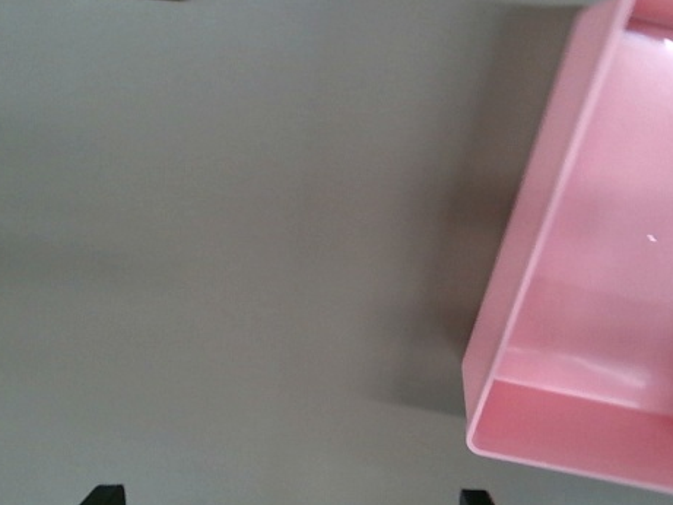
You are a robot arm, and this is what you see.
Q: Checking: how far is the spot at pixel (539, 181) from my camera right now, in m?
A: Roughly 0.390 m from the viewpoint.
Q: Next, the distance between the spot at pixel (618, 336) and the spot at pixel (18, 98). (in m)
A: I get 0.523 m.
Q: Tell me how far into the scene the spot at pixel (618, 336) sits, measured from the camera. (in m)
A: 0.474 m or so.
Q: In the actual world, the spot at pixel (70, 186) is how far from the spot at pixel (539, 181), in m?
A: The distance is about 0.363 m.
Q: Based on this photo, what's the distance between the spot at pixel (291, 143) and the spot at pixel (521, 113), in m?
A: My estimate is 0.173 m.
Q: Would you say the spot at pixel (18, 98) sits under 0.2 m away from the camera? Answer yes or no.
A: no
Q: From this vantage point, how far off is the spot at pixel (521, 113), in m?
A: Estimated at 0.424 m.
